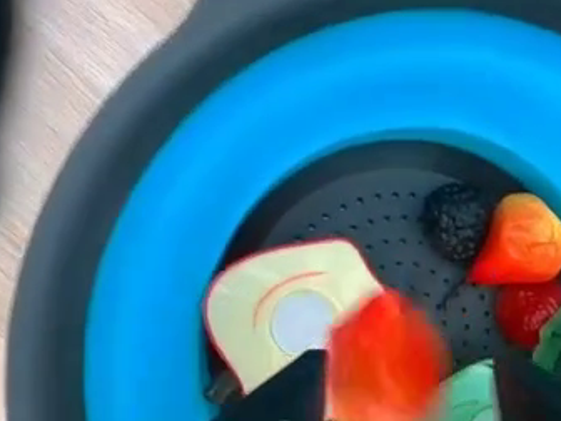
1. how far is the orange-red fruit at <523, 253> off the gripper centerline, left or right, in mm?
44 mm to the right
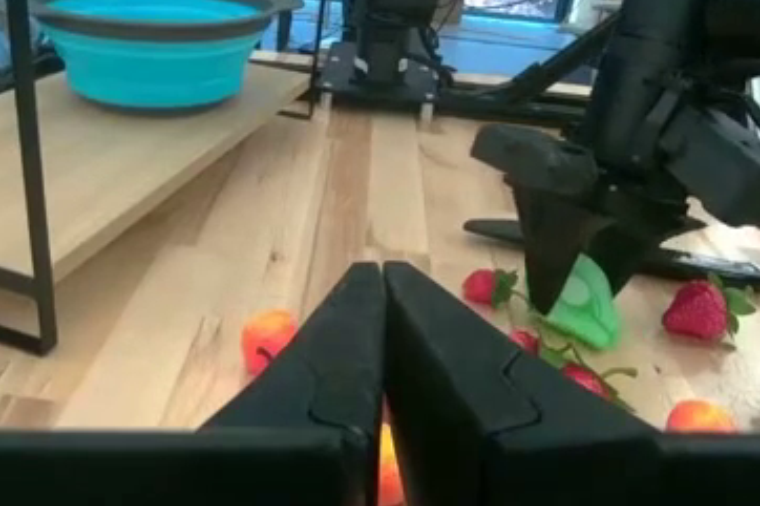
2. how far is the fruit at <698, 410> off the gripper centerline, left or right, in mm?
159 mm to the right
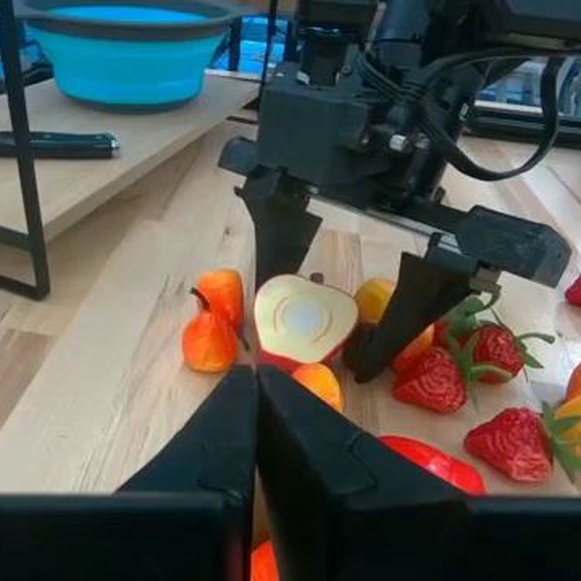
3. how far is the blue bowl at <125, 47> off the gripper centerline, left or right, in mm?
83 mm to the left
